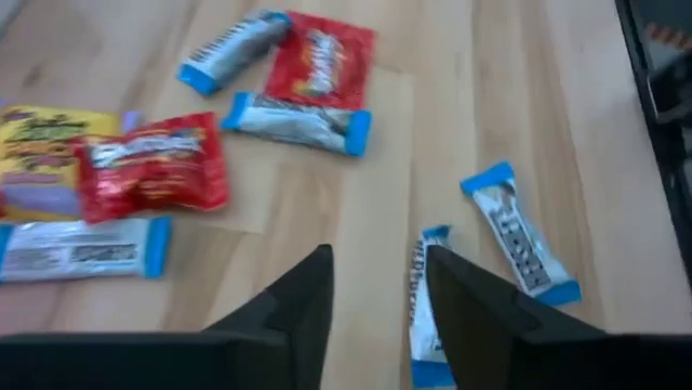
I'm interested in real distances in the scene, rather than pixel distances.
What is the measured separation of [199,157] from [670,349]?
0.733ft

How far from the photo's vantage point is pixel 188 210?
0.208 meters

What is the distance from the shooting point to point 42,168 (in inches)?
7.53

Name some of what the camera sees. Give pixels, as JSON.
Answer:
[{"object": "blue bar", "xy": [426, 303]}]

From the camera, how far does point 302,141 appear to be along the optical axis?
0.228m

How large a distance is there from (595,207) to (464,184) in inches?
3.68

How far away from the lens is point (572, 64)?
0.936ft

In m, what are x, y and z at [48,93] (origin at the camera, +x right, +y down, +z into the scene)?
(-0.198, -0.069, 0.228)

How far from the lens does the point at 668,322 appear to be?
0.212 meters

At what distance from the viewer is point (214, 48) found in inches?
9.31

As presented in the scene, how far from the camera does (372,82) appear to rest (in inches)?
10.13

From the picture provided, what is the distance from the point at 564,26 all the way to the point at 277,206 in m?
0.292

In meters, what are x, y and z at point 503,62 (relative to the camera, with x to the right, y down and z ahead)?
(0.123, -0.109, 0.279)

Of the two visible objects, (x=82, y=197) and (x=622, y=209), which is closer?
(x=82, y=197)

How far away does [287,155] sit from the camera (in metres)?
0.229
